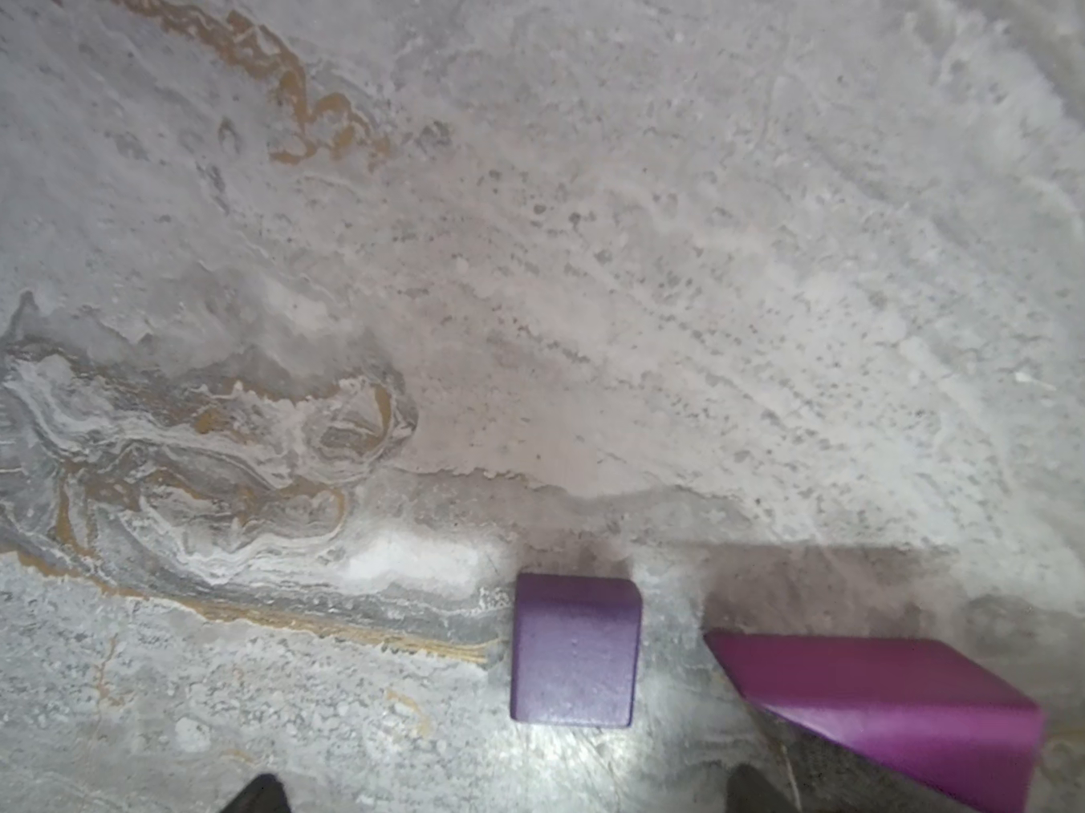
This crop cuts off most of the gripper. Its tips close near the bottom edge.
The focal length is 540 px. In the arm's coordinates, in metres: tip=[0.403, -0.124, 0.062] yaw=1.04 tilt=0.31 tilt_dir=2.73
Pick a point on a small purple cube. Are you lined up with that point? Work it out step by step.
Small purple cube: pixel (575, 652)
Spot straight below the gripper: (512, 697)
Error right in the picture ≈ 0.015 m
Error up in the picture ≈ 0.011 m
Picture right, in the arm's axes = (cos(yaw), sin(yaw)) = (cos(1.04), sin(1.04)) = (0.506, 0.862)
Picture up, in the arm's axes = (-sin(yaw), cos(yaw)) = (-0.862, 0.506)
Move = error right × picture right + error up × picture up = 0.015 × (0.506, 0.862) + 0.011 × (-0.862, 0.506) = (-0.002, 0.018) m
New position = tip + move = (0.403, -0.124) + (-0.002, 0.018) = (0.401, -0.106) m
Length of the move = √((-0.002)² + 0.018²) = 0.018 m
Lined up (within 0.02 m)? 0.018 < 0.02, so yes
